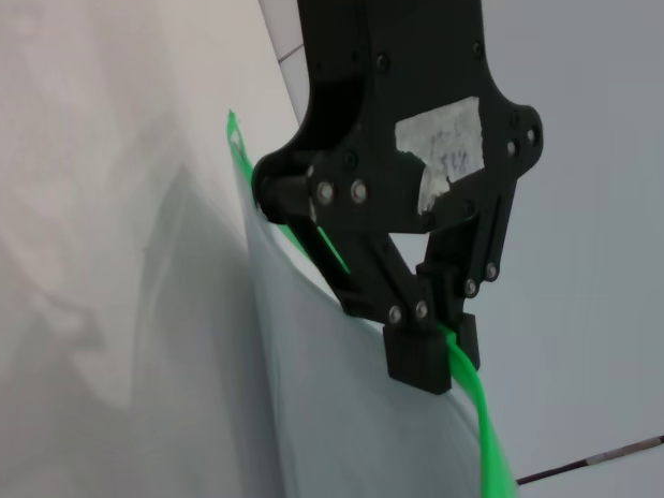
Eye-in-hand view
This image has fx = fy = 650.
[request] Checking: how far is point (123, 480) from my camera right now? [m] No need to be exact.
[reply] I'd say 0.28 meters.
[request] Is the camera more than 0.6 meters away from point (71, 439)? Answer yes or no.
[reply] no
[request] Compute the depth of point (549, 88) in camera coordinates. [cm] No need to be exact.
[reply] 47 centimeters.
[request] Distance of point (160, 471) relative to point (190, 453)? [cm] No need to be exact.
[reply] It comes to 2 centimeters.
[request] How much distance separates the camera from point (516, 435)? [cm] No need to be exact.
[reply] I'd estimate 44 centimeters.
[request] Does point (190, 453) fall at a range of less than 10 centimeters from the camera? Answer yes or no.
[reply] no
